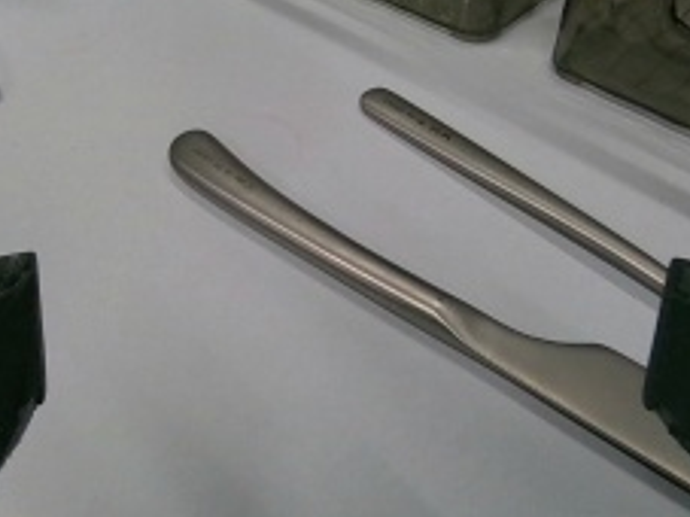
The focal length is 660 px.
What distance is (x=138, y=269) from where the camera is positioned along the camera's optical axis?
0.184 m

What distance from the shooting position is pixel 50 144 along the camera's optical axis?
22.0 cm

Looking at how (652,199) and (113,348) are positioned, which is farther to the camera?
(652,199)

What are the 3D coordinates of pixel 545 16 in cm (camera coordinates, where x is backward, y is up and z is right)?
(-25.5, 9.2, 7.5)

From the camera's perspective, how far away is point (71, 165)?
212mm

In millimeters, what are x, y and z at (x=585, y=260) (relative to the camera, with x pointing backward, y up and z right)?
(-181, 0, 62)

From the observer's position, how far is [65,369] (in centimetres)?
16.3

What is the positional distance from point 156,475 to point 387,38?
179 mm

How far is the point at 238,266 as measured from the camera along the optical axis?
0.183 meters

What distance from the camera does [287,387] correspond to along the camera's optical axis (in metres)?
0.159

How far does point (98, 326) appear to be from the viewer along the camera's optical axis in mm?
171

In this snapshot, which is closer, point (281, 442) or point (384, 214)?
point (281, 442)

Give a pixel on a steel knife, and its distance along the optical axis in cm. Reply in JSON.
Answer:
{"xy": [420, 305], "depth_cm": 17.0}

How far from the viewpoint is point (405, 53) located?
0.800ft

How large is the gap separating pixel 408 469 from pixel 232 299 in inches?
2.48

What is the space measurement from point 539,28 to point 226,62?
0.118 metres

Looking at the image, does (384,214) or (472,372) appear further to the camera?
(384,214)

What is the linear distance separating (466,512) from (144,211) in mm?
123
